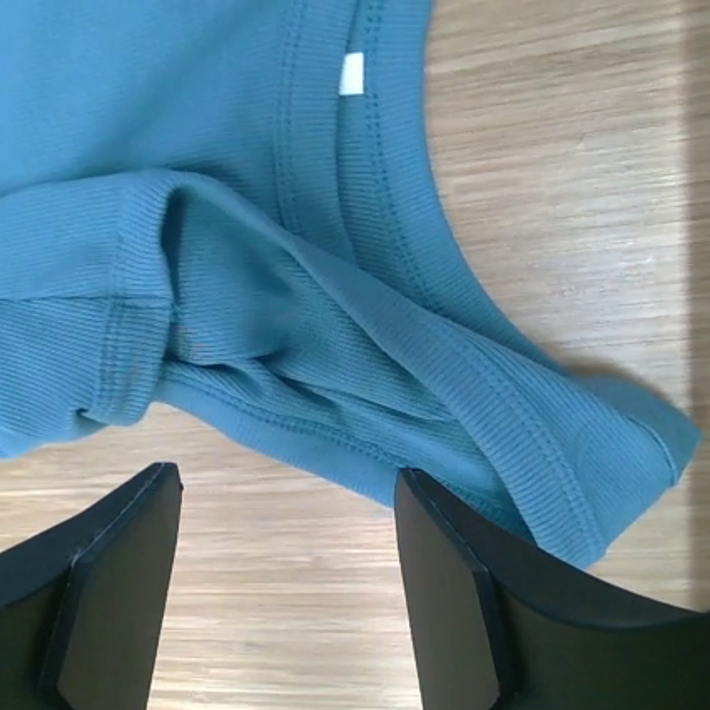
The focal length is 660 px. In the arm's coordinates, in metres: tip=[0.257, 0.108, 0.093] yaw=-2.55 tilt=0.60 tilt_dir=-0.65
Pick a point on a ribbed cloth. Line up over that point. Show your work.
Ribbed cloth: pixel (49, 218)
Spot straight below the gripper: (332, 393)
Error right in the picture ≈ -0.092 m
Error up in the picture ≈ 0.055 m
Picture right, in the arm's axes = (cos(yaw), sin(yaw)) = (cos(-2.55), sin(-2.55)) = (-0.830, -0.558)
Picture up, in the arm's axes = (-sin(yaw), cos(yaw)) = (0.558, -0.830)
Move = error right × picture right + error up × picture up = -0.092 × (-0.830, -0.558) + 0.055 × (0.558, -0.830) = (0.107, 0.006) m
Goal = tip + move = (0.257, 0.108) + (0.107, 0.006) = (0.364, 0.114) m
Distance to move = √(0.107² + 0.006²) = 0.107 m
Lined up to begin with (within 0.02 m)? 0.107 ≥ 0.02, so no
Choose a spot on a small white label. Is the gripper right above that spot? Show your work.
Small white label: pixel (353, 62)
Spot straight below the gripper: (332, 393)
Error right in the picture ≈ 0.003 m
Error up in the picture ≈ 0.099 m
Picture right, in the arm's axes = (cos(yaw), sin(yaw)) = (cos(-2.55), sin(-2.55)) = (-0.830, -0.558)
Picture up, in the arm's axes = (-sin(yaw), cos(yaw)) = (0.558, -0.830)
Move = error right × picture right + error up × picture up = 0.003 × (-0.830, -0.558) + 0.099 × (0.558, -0.830) = (0.053, -0.084) m
Goal = tip + move = (0.257, 0.108) + (0.053, -0.084) = (0.310, 0.024) m
Distance to move = √(0.053² + (-0.084)²) = 0.099 m
Lined up (within 0.02 m)? 0.099 ≥ 0.02, so no
